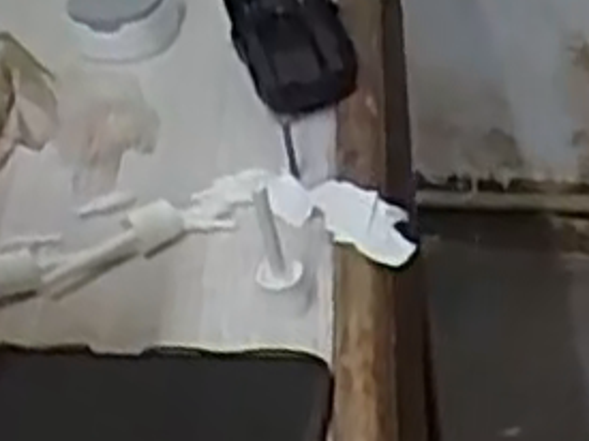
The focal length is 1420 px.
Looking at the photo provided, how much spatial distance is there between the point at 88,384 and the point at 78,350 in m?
0.02

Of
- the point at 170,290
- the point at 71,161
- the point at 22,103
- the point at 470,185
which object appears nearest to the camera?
the point at 22,103

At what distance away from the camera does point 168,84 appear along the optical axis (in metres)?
0.76

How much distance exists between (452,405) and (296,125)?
2.727ft

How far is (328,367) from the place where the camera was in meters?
0.56

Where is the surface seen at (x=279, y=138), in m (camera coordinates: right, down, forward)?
(-0.007, -0.039, 0.678)

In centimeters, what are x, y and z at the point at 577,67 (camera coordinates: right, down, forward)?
(31.2, -16.9, 154.9)

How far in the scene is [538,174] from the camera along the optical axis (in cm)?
172.6

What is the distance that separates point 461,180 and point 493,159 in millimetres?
53

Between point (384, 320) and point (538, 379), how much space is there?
984mm

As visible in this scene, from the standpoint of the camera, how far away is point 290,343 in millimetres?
565

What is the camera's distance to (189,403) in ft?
1.82

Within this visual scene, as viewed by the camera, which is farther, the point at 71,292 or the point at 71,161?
the point at 71,161

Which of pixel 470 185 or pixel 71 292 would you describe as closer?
pixel 71 292

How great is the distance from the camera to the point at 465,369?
1.51m

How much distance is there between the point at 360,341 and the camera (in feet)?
1.85

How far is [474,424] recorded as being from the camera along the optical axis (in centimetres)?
148.5

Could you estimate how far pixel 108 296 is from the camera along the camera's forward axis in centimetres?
61.5

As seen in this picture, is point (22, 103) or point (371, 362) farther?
point (371, 362)

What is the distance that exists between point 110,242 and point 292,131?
0.357 feet

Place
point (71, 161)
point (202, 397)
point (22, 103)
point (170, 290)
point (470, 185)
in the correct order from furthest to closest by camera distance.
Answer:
point (470, 185)
point (71, 161)
point (170, 290)
point (202, 397)
point (22, 103)

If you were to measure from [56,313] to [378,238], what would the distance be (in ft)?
0.47

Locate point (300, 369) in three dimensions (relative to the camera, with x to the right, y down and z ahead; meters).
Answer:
(0.003, 0.058, 0.554)
